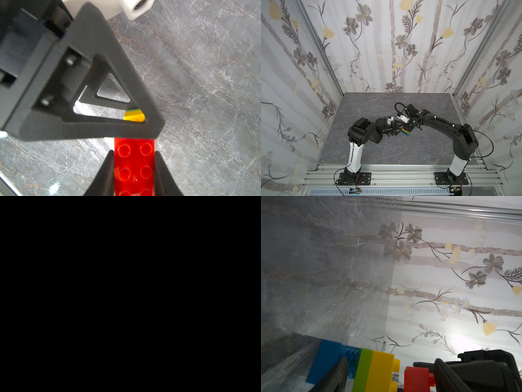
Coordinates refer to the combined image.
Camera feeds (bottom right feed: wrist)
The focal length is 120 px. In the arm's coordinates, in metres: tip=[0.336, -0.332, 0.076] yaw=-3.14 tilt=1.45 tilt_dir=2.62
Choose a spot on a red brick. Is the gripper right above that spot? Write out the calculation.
Red brick: at (415, 386)
Where the gripper would land: (381, 363)
Offset right in the picture ≈ -0.011 m (measured parallel to the ground, though from here the point appears right of the landing spot)
Offset up in the picture ≈ -0.013 m
Picture right, in the arm's axes = (cos(yaw), sin(yaw)) = (cos(-3.14), sin(-3.14)) = (-1.000, -0.002)
Picture up, in the arm's axes = (-sin(yaw), cos(yaw)) = (0.002, -1.000)
Move = offset right × picture right + offset up × picture up = -0.011 × (-1.000, -0.002) + (-0.013) × (0.002, -1.000) = (0.011, 0.013) m
Goal = tip + move = (0.336, -0.332) + (0.011, 0.013) = (0.347, -0.319) m
Distance to move = √(0.011² + 0.013²) = 0.017 m
Lined up (within 0.02 m)? 0.017 < 0.02, so yes
